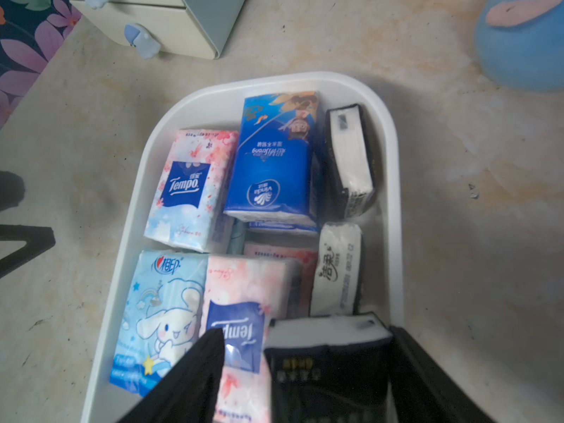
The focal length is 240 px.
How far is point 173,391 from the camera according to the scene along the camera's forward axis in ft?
0.213

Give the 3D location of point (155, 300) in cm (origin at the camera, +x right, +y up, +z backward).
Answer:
(-7.1, -4.7, -14.0)

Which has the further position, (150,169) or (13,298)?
(13,298)

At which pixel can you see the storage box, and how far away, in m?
[394,219], 0.106 m

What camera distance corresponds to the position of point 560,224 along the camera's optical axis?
13.6 cm

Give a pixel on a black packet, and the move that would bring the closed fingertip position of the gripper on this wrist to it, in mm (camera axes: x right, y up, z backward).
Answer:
[326, 366], offset (9, 0, 15)

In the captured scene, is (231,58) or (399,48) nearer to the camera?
(399,48)

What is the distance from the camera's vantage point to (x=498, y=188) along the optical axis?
151 mm

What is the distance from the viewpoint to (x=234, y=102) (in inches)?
6.18

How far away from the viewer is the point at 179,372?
0.234ft

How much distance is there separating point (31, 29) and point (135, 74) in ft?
0.818

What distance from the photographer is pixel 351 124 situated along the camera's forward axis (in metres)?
0.126

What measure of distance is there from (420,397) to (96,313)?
0.270 meters

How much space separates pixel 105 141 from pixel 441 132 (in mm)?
339

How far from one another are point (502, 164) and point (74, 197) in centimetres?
40.0

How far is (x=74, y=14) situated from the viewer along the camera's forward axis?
1.323ft

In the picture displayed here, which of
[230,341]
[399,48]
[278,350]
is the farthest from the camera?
[399,48]

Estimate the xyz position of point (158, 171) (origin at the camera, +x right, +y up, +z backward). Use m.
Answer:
(-0.083, 0.025, -0.164)

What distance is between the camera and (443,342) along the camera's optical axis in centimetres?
14.3
